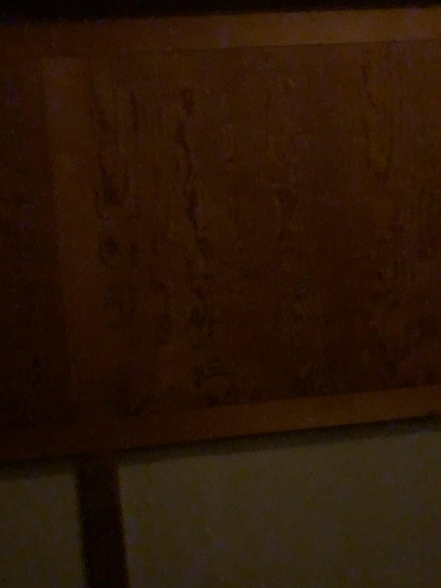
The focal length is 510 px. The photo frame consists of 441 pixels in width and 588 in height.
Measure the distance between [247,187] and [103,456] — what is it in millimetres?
942

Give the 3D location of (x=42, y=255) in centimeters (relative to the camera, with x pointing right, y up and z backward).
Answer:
(-53, 11, -152)

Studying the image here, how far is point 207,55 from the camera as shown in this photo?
5.07 feet

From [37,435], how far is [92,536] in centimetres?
36

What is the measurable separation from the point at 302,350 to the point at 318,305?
152mm

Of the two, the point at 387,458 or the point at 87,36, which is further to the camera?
the point at 387,458

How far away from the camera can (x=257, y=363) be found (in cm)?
161

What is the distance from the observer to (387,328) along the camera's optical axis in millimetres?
1650

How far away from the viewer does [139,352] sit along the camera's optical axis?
1564 mm

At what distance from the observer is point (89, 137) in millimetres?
1514

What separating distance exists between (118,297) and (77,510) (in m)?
0.67

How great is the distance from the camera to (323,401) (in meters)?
1.64

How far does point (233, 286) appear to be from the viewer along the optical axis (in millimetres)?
1586

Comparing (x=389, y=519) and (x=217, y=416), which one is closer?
(x=217, y=416)

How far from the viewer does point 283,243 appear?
1598mm

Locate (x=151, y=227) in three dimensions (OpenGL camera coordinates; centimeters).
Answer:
(-21, 20, -155)

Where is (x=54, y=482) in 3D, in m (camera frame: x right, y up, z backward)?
(-0.51, -0.58, -1.58)

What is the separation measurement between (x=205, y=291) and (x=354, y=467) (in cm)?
77

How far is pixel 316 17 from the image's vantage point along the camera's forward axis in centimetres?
156

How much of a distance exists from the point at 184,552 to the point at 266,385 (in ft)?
1.96
